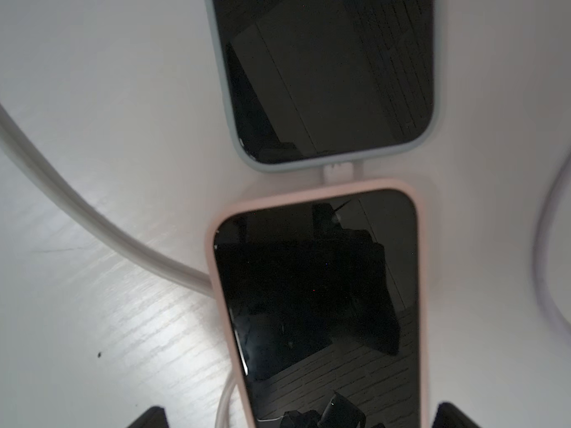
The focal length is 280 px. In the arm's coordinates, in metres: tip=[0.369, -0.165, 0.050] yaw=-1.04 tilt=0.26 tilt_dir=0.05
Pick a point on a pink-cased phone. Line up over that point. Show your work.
Pink-cased phone: pixel (316, 309)
Where the gripper would land: (298, 368)
Offset right in the picture ≈ 0.007 m
Offset up in the picture ≈ 0.025 m
Picture right, in the arm's axes = (cos(yaw), sin(yaw)) = (cos(-1.04), sin(-1.04)) = (0.506, -0.862)
Picture up, in the arm's axes = (-sin(yaw), cos(yaw)) = (0.862, 0.506)
Move = offset right × picture right + offset up × picture up = 0.007 × (0.506, -0.862) + 0.025 × (0.862, 0.506) = (0.025, 0.007) m
New position = tip + move = (0.369, -0.165) + (0.025, 0.007) = (0.394, -0.158) m
Distance to move = √(0.025² + 0.007²) = 0.026 m
Lined up to begin with (within 0.02 m)? 0.026 ≥ 0.02, so no
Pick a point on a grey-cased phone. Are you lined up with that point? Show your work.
Grey-cased phone: pixel (329, 80)
Where the gripper would land: (298, 368)
Offset right in the picture ≈ 0.013 m
Offset up in the picture ≈ 0.103 m
Picture right, in the arm's axes = (cos(yaw), sin(yaw)) = (cos(-1.04), sin(-1.04)) = (0.506, -0.862)
Picture up, in the arm's axes = (-sin(yaw), cos(yaw)) = (0.862, 0.506)
Move = offset right × picture right + offset up × picture up = 0.013 × (0.506, -0.862) + 0.103 × (0.862, 0.506) = (0.095, 0.041) m
New position = tip + move = (0.369, -0.165) + (0.095, 0.041) = (0.464, -0.124) m
Distance to move = √(0.095² + 0.041²) = 0.103 m
Lined up (within 0.02 m)? 0.103 ≥ 0.02, so no
